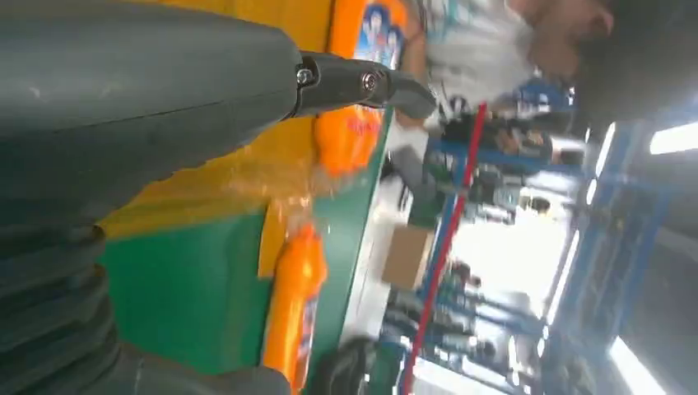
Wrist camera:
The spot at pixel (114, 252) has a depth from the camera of 27.9 cm.
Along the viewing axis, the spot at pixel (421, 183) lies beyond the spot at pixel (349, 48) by 61.2 cm.
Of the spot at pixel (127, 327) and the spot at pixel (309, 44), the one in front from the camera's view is the spot at pixel (127, 327).
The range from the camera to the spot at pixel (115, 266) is 28.5 cm.
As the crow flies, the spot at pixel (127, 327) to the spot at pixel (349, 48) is 38.2 cm.
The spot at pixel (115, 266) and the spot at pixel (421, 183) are 86.7 cm apart.
